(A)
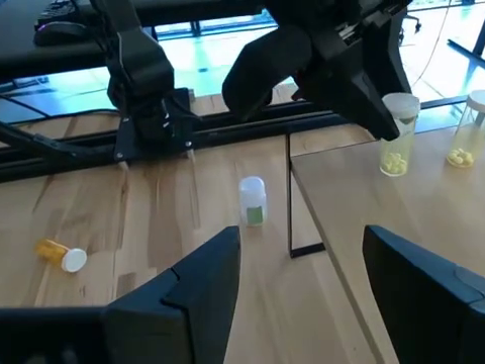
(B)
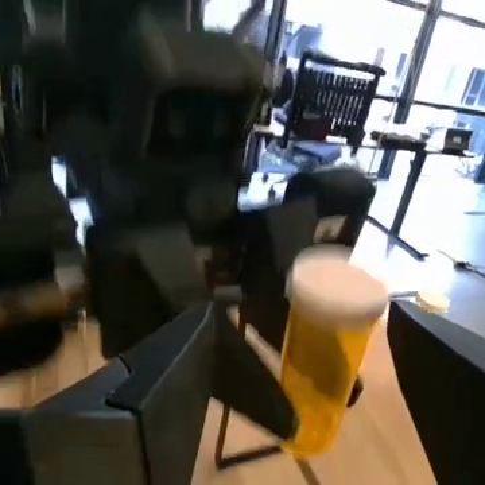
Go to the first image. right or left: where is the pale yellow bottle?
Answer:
Right
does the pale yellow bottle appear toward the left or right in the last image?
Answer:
Right
